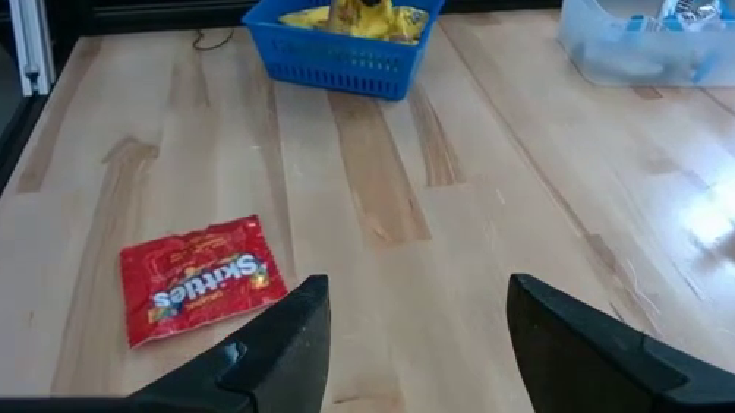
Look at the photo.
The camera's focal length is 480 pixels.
Estimate the distance from the camera to the surface at x=236, y=355. Report lengths in m. Digits only.
0.07
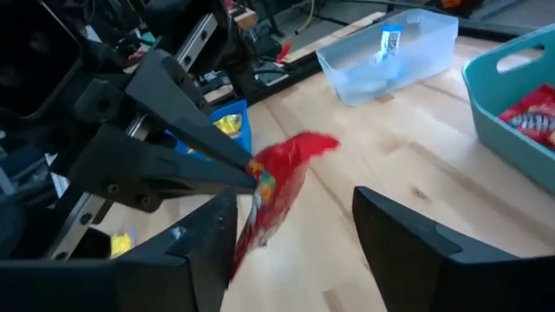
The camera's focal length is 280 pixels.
Estimate the distance from the camera to the surface at x=303, y=81. Report lengths in m. Digits only.
0.58
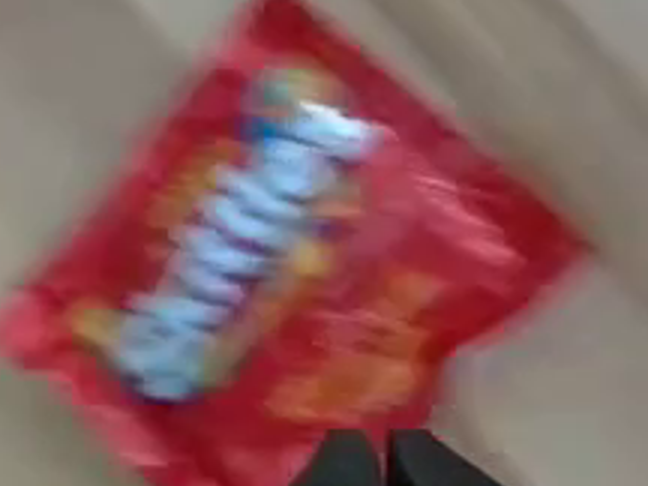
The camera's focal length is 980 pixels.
Estimate the distance from the camera to the surface at x=640, y=151. Report lengths in m. Digits only.
0.17
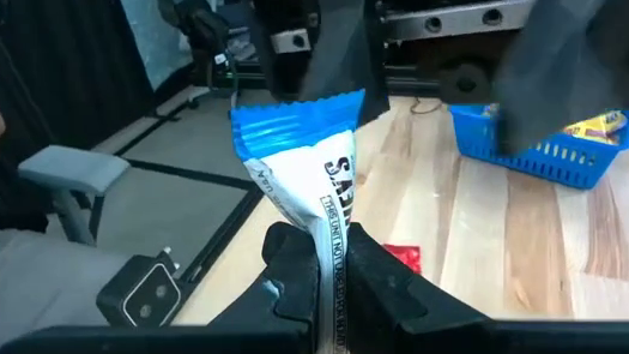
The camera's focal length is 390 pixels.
Estimate the distance from the camera to the surface at x=598, y=318. Report lengths in m. Digits only.
0.27
